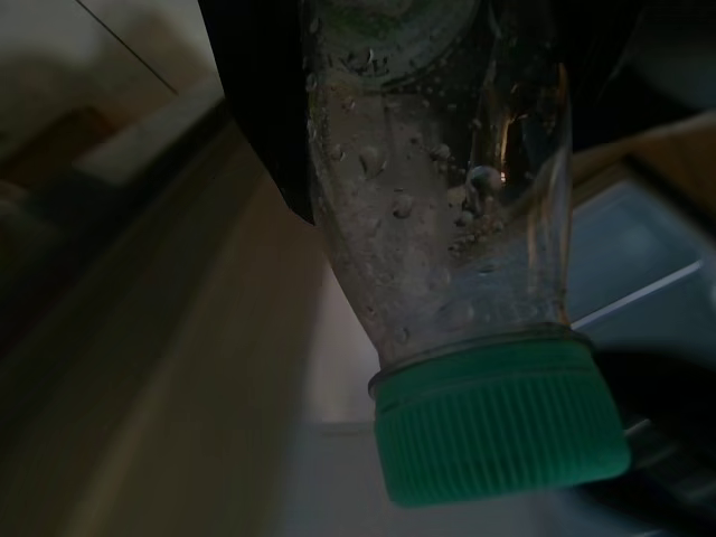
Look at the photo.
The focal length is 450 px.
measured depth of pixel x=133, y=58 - 0.730 meters
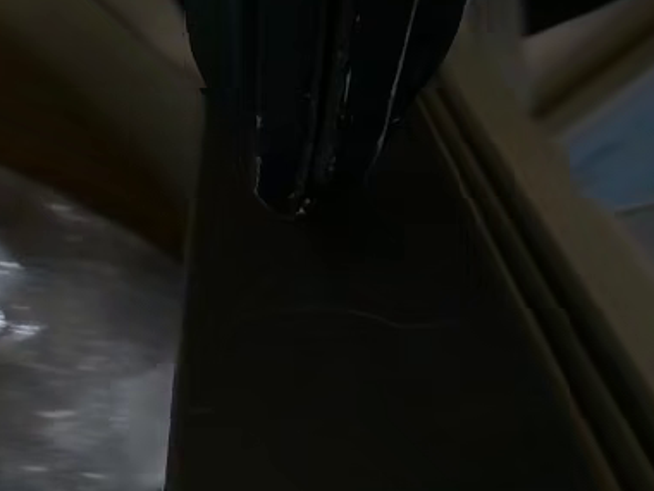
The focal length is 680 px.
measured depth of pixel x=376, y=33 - 0.072 meters
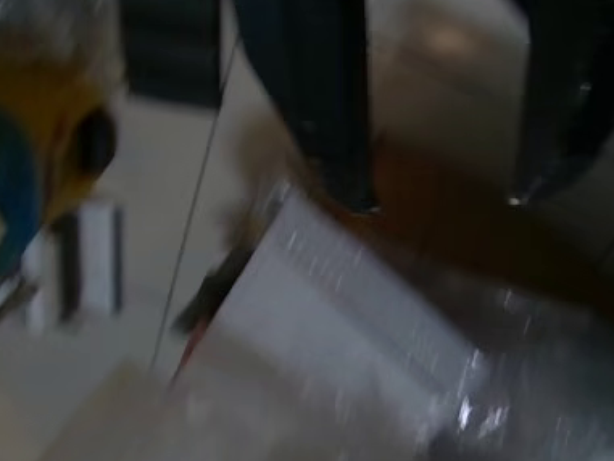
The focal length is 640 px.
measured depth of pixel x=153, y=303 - 1.108 meters
